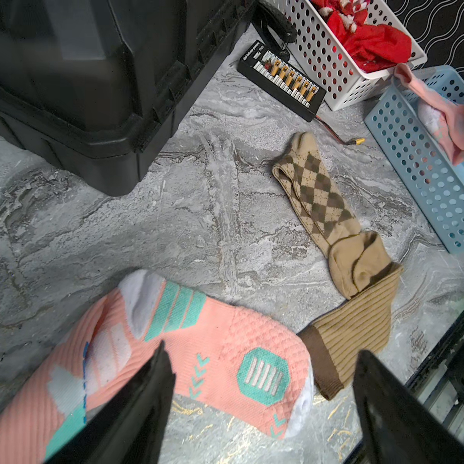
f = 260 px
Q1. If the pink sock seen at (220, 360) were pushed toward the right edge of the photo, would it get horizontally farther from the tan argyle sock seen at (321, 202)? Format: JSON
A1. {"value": "no"}

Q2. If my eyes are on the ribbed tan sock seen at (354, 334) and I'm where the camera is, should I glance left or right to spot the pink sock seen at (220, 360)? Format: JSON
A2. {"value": "left"}

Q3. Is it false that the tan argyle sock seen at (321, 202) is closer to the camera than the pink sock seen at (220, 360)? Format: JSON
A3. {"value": "yes"}

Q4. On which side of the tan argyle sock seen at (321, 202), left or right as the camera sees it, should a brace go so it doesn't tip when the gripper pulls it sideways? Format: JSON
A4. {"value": "left"}

